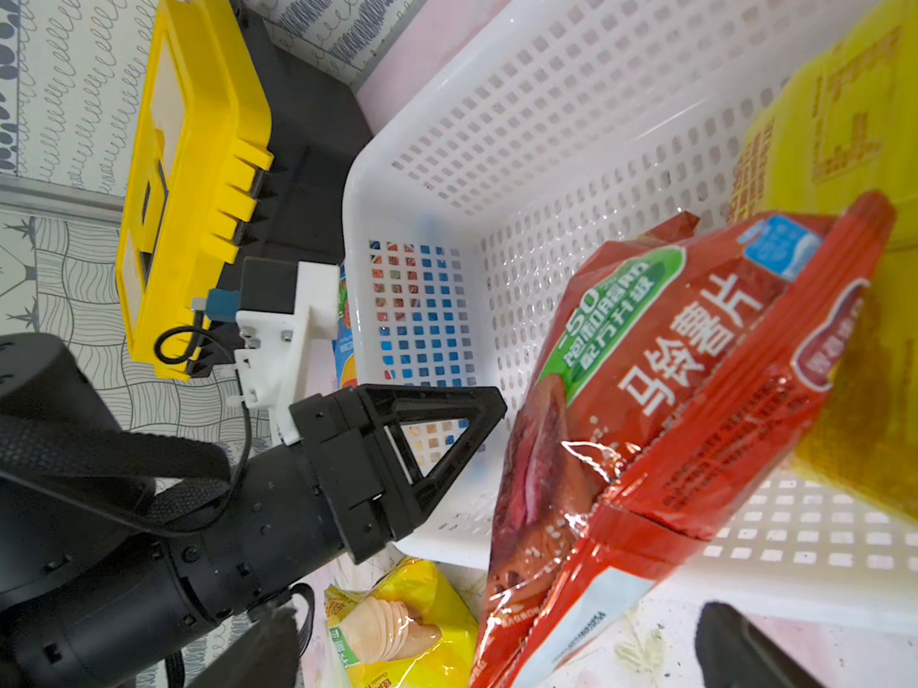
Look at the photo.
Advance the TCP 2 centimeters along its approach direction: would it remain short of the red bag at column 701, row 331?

Yes.

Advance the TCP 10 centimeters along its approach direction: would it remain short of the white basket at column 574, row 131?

Yes.

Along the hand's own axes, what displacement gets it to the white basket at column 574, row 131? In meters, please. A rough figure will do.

Right: 0.05 meters, up: 0.10 meters, forward: 0.25 meters.

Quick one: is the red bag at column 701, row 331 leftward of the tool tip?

No.

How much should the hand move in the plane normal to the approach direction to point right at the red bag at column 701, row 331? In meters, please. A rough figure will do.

Right: 0.05 meters, up: 0.05 meters.

